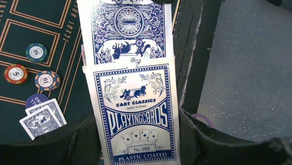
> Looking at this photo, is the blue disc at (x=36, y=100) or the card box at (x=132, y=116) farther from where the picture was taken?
blue disc
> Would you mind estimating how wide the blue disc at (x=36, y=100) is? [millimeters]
24
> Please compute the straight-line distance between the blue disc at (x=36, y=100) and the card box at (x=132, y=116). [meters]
0.307
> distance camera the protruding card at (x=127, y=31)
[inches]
4.0
